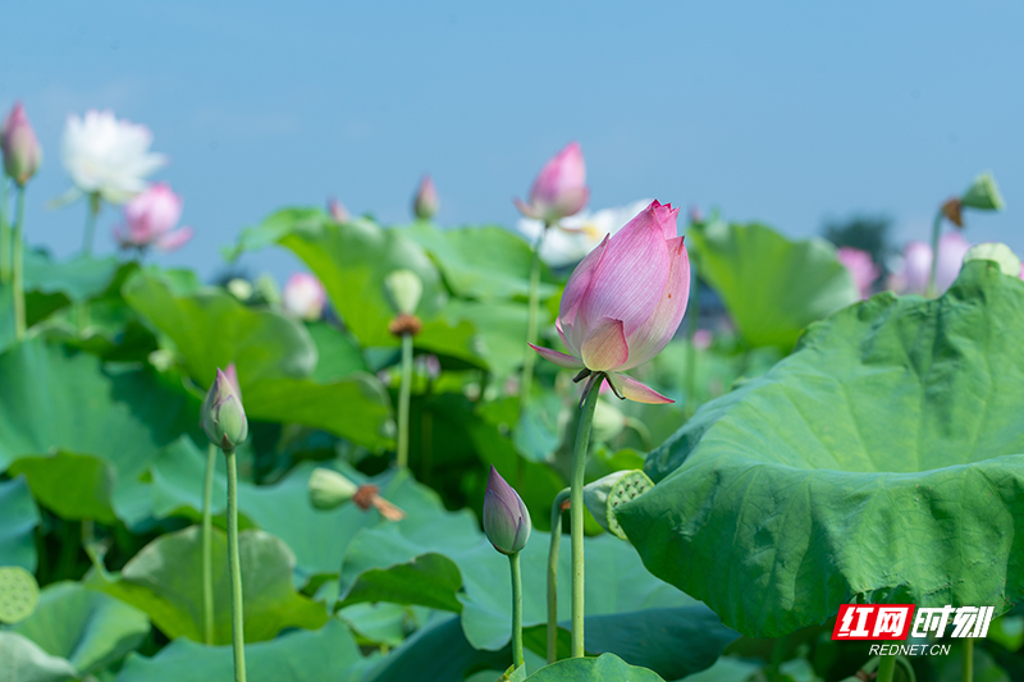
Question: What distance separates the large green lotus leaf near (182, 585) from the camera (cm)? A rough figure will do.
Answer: 143

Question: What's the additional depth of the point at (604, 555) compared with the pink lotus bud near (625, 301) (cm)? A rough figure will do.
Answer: 46

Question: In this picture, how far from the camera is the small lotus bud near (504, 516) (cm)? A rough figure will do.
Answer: 85

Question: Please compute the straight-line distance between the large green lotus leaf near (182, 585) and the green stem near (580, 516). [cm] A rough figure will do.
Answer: 75

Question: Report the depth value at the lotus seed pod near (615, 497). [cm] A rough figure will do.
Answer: 92

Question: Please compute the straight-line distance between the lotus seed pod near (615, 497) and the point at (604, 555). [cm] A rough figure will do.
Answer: 37

